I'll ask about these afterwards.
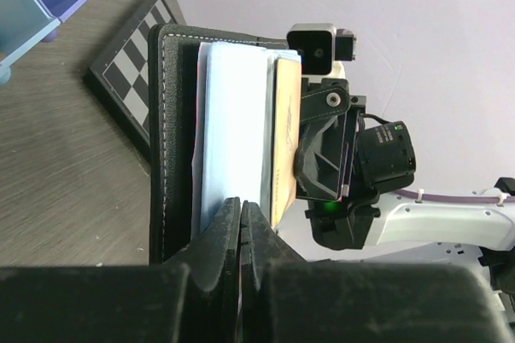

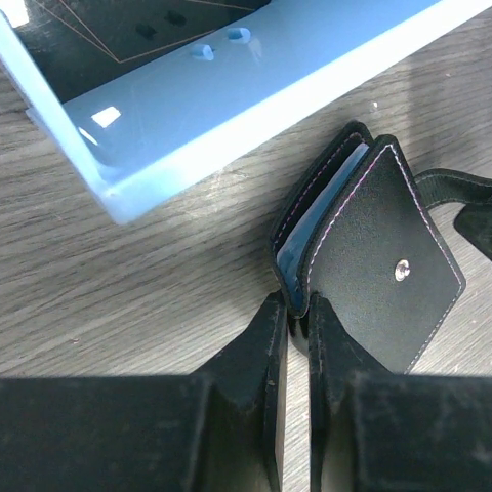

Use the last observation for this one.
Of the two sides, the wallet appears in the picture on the right.
